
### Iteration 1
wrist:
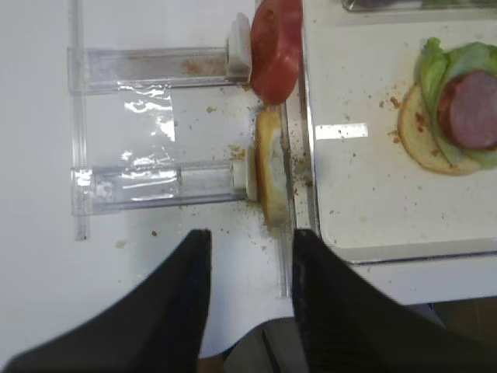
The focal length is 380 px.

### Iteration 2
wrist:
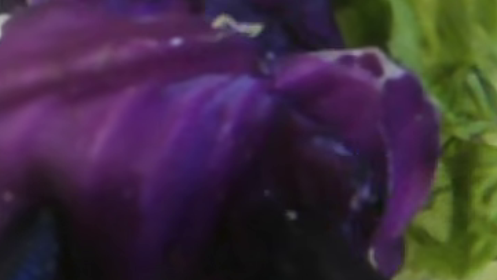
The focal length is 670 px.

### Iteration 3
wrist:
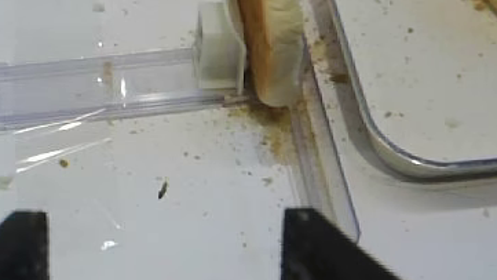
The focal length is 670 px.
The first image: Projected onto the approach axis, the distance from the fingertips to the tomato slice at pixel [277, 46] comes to 0.198 m.
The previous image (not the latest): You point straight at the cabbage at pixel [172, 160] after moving 0.001 m right and 0.024 m up.
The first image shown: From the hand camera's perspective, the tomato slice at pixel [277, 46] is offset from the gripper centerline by 0.051 m up.
